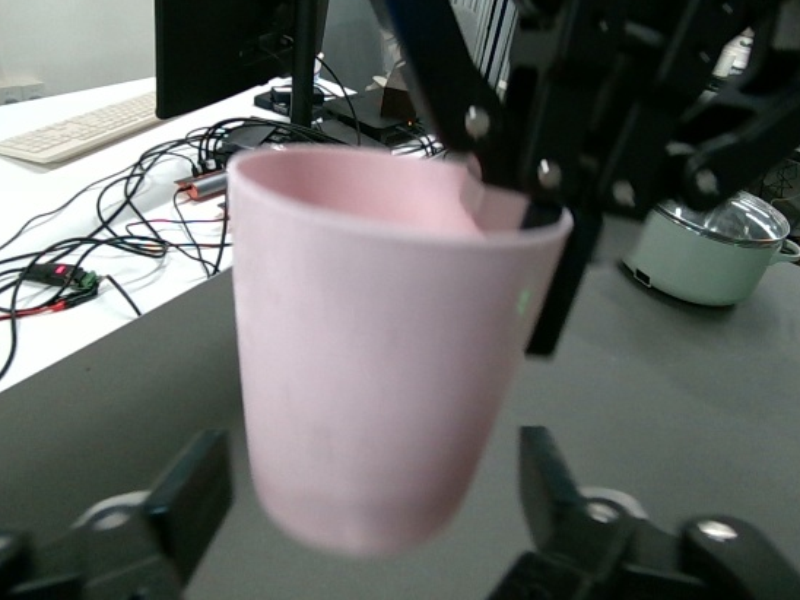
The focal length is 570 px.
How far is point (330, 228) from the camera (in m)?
0.099
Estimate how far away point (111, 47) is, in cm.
229.4
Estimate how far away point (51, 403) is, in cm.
57.3
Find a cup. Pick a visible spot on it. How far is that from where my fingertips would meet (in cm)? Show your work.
Where the fingertips would meet: pixel (376, 469), depth ≈ 16.4 cm
Cup: pixel (389, 279), depth ≈ 10.4 cm
Ahead = object depth − fingertip depth = 10.4 − 16.4 = -6.0 cm
Right of the fingertips ≈ 0.6 cm
Down from the fingertips ≈ -5.8 cm
Distance = √(ahead² + right² + down²) = √((-6.0)² + 0.6² + (-5.8)²) = 8.4 cm
